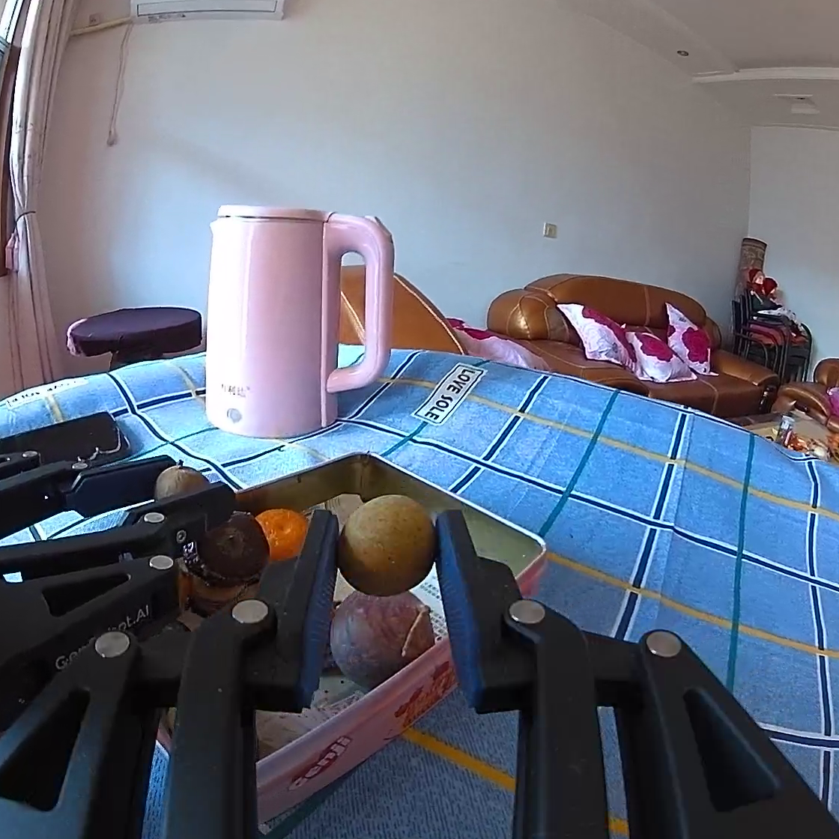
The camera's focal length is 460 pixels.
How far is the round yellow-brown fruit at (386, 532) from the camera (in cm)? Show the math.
Real size ≈ 2.6 cm
Opposite edges: (386, 495), (386, 595)
Size in the image = 595 − 495 = 100 px
Depth = focal length × real size ÷ size in the image = 460 × 2.6 ÷ 100 = 12.0 cm
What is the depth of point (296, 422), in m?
0.433
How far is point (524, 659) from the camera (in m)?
0.066
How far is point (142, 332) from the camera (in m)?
1.627
